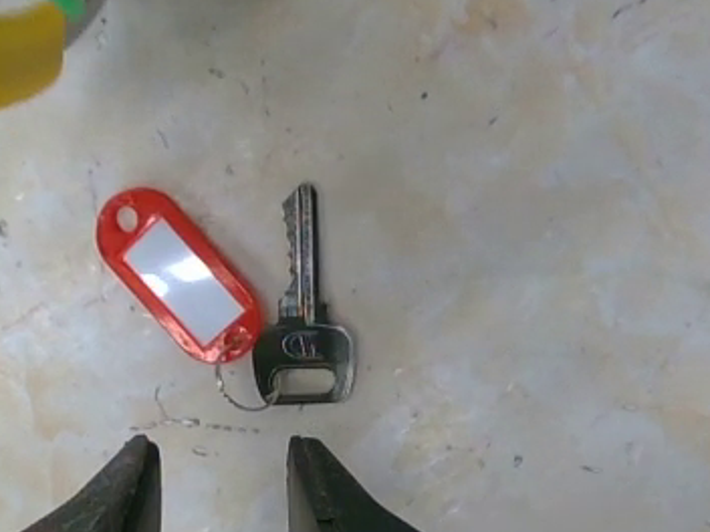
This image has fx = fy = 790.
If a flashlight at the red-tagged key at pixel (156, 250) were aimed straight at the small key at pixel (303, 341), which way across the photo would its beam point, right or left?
right
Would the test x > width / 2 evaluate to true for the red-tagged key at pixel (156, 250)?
no
